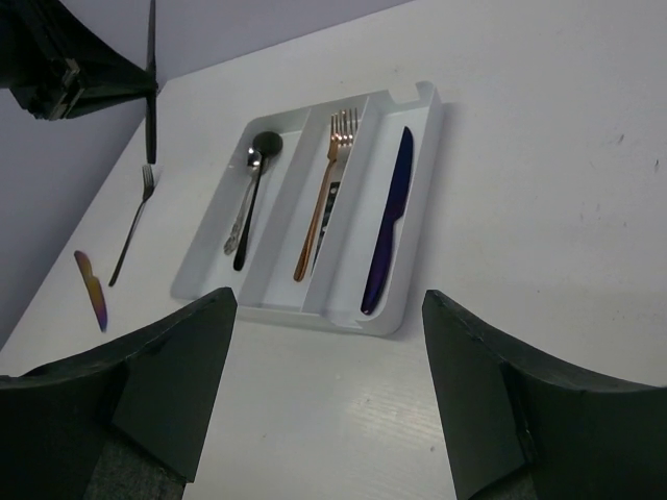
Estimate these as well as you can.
Prompt: On which side, left or right, of the fingers is the white cutlery tray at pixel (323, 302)?
Response: left

Prompt: How far forward until the jaws are level with the white cutlery tray (centimetres)?
Response: 12.2

